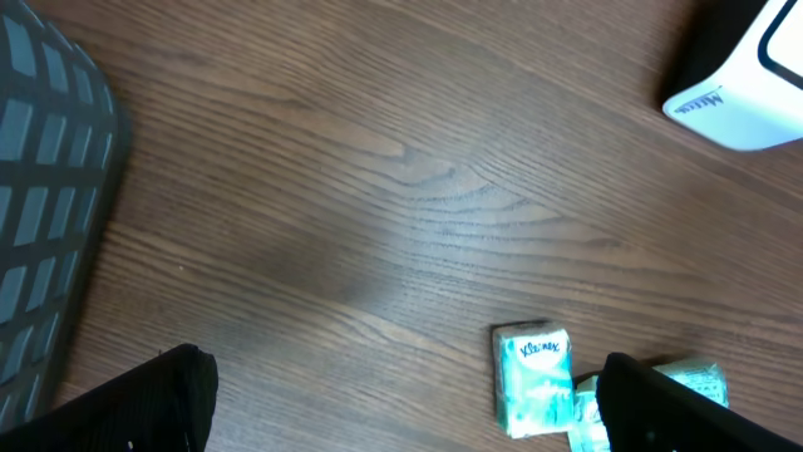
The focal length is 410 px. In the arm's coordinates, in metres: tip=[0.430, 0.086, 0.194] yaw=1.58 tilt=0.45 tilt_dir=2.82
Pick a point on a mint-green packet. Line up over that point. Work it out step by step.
Mint-green packet: at (531, 344)
Spot straight below the gripper: (359, 265)
Error right in the image ≈ 0.120 m
Error up in the image ≈ -0.053 m
Image right, in the arm's axes = (cos(yaw), sin(yaw)) = (cos(1.58), sin(1.58)) = (-0.009, 1.000)
Image up, in the arm's axes = (-sin(yaw), cos(yaw)) = (-1.000, -0.009)
Move = error right × image right + error up × image up = 0.120 × (-0.009, 1.000) + (-0.053) × (-1.000, -0.009) = (0.052, 0.120) m
Target = tip + move = (0.430, 0.086) + (0.052, 0.120) = (0.482, 0.206) m
Length of the move = √(0.052² + 0.120²) = 0.131 m
Lined up already (within 0.02 m)? 0.131 ≥ 0.02, so no
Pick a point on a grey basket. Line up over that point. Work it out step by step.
Grey basket: at (63, 118)
Spot straight below the gripper: (359, 265)
Error right in the image ≈ -0.137 m
Error up in the image ≈ 0.078 m
Image right, in the arm's axes = (cos(yaw), sin(yaw)) = (cos(1.58), sin(1.58)) = (-0.009, 1.000)
Image up, in the arm's axes = (-sin(yaw), cos(yaw)) = (-1.000, -0.009)
Move = error right × image right + error up × image up = -0.137 × (-0.009, 1.000) + 0.078 × (-1.000, -0.009) = (-0.077, -0.138) m
Target = tip + move = (0.430, 0.086) + (-0.077, -0.138) = (0.353, -0.052) m
Length of the move = √((-0.077)² + (-0.138)²) = 0.158 m
Lined up already (within 0.02 m)? 0.158 ≥ 0.02, so no
